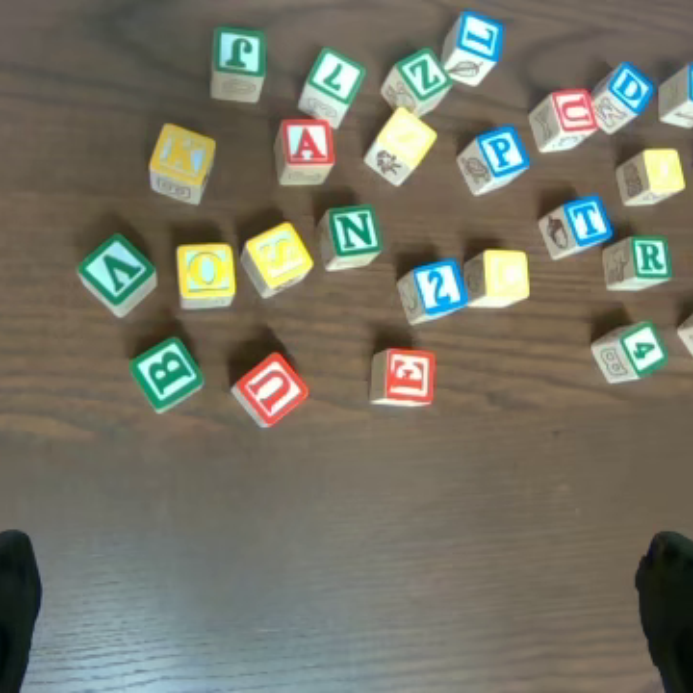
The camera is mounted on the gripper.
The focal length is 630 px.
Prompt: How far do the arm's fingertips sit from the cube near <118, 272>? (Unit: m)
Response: 0.274

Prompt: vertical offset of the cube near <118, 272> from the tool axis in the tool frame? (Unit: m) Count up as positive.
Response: -0.038

